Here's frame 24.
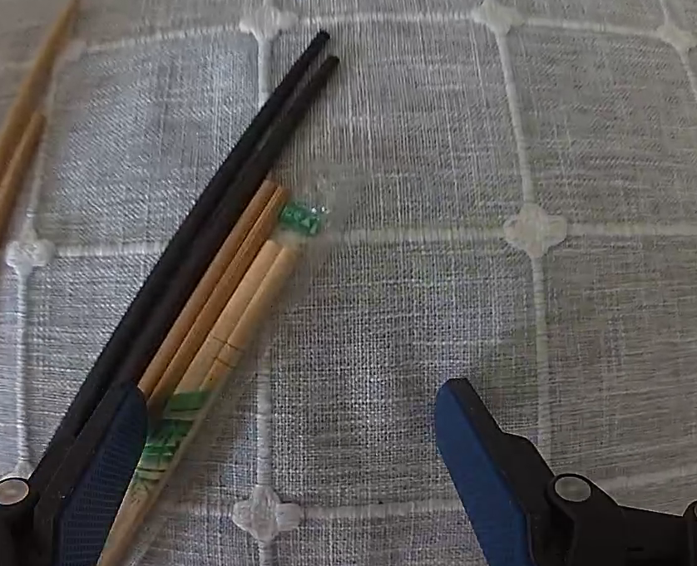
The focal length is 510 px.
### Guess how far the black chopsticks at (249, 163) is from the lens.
13.0cm

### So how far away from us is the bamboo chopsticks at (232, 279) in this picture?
12.5cm

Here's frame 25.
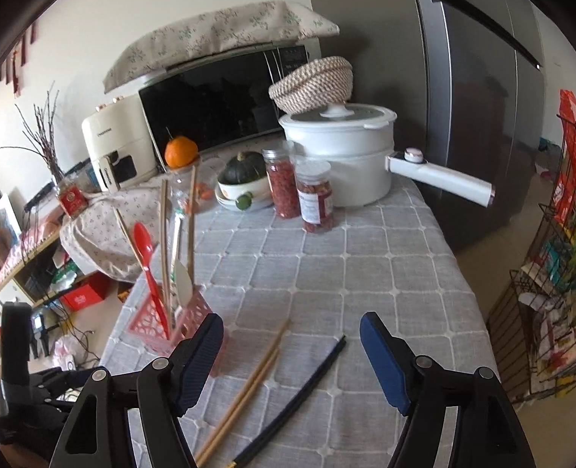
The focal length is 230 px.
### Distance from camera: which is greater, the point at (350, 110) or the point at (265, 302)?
the point at (350, 110)

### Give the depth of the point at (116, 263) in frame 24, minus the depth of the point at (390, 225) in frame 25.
-26.4cm

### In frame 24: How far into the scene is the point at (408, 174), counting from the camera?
13.3cm

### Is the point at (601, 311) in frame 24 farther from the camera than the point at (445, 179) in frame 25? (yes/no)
no

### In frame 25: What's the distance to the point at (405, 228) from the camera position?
38.0cm

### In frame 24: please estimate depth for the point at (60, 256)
12.9cm

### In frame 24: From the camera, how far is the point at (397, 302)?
12.8cm

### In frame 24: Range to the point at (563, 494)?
7.7cm

